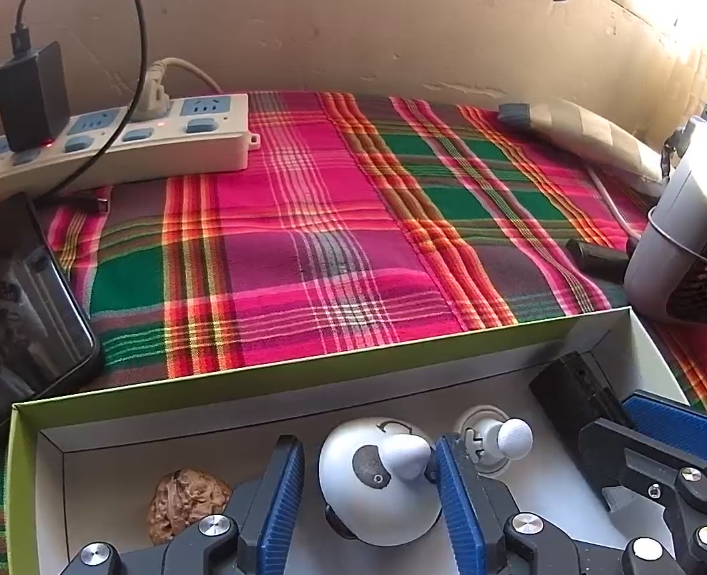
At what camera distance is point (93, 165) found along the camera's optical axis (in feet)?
0.68

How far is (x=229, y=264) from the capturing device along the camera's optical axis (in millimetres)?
183

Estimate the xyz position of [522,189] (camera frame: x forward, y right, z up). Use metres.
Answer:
(0.292, 0.128, 0.078)

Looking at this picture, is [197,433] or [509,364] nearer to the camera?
[197,433]

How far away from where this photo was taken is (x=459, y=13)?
35.3cm

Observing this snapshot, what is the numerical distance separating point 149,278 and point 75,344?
0.05 metres

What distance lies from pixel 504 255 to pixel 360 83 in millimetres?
271

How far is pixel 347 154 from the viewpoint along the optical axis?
27.7cm

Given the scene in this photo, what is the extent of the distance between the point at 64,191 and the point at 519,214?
30.0 cm

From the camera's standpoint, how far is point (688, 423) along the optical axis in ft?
0.37

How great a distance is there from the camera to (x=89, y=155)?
20.3 cm

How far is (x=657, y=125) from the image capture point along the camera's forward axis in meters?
0.49

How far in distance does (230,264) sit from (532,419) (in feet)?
0.48

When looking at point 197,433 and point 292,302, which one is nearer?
point 197,433

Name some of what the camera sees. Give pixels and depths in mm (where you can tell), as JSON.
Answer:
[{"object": "phone", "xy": [12, 301]}, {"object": "white round toy", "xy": [375, 489], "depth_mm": 104}, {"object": "charger", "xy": [31, 97]}, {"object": "walnut", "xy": [185, 498], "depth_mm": 91}]

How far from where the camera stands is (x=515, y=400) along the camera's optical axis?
153 millimetres

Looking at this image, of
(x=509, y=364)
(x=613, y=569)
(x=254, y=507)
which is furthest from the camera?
(x=509, y=364)

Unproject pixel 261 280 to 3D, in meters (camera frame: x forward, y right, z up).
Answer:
(0.180, -0.041, 0.004)
